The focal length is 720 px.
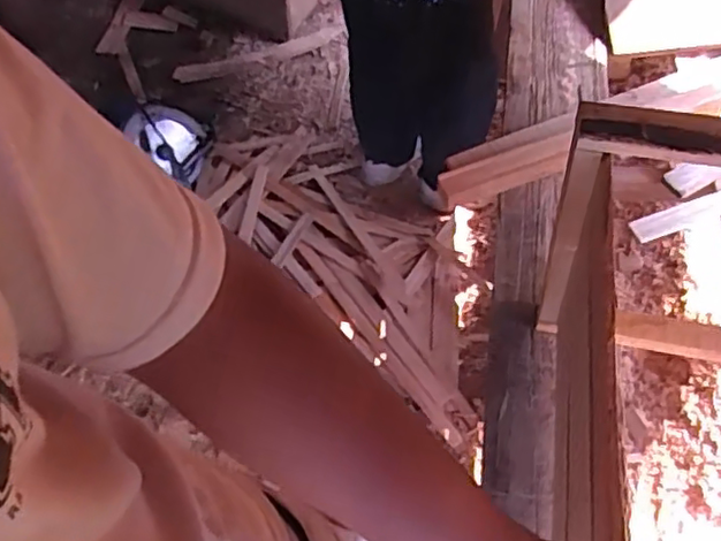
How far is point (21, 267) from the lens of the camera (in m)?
0.295

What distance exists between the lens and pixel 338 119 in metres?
1.873

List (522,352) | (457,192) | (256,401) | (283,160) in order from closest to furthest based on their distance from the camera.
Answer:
(256,401), (522,352), (457,192), (283,160)

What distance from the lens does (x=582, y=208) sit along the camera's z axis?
24.85 inches

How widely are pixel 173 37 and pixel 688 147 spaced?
180.5 centimetres

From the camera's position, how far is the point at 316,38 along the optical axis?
204.8 centimetres

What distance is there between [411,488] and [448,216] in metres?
1.312

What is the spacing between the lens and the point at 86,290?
0.308 meters

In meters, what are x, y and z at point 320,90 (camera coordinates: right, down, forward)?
(-0.101, -0.486, 1.952)

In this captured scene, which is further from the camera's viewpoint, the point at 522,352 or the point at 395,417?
the point at 522,352

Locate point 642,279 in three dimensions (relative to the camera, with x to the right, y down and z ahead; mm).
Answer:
(508, 15, 1253)

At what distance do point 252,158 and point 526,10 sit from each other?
92.9 cm

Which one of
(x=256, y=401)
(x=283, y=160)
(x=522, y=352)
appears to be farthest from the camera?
(x=283, y=160)

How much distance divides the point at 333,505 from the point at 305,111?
161.2cm

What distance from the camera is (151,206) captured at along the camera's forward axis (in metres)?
0.348

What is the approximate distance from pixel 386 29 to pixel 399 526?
1078 millimetres

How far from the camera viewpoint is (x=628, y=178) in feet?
3.199

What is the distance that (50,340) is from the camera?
1.148 feet

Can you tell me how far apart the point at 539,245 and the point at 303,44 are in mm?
1367

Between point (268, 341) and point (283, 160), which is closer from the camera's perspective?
point (268, 341)

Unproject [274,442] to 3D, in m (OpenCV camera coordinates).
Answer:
(-0.044, 0.090, 0.392)

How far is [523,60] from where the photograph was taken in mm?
1061

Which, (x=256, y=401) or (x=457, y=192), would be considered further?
(x=457, y=192)
